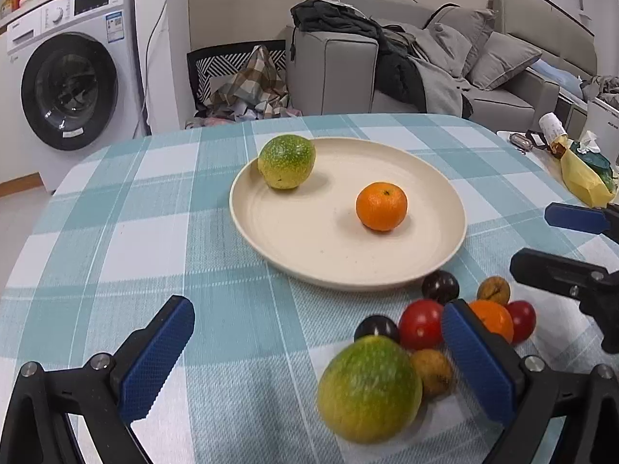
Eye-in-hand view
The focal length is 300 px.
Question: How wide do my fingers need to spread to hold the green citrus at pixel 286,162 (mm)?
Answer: Roughly 53 mm.

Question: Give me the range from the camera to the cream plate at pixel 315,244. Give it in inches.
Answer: It's roughly 8.8 in from the lens.

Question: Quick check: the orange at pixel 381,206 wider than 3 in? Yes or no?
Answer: No.

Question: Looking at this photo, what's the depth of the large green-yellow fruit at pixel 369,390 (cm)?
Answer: 10.0 cm or so.

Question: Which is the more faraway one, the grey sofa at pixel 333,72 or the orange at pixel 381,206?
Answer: The grey sofa sits farther back.

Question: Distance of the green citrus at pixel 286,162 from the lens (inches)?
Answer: 9.7 in, roughly.

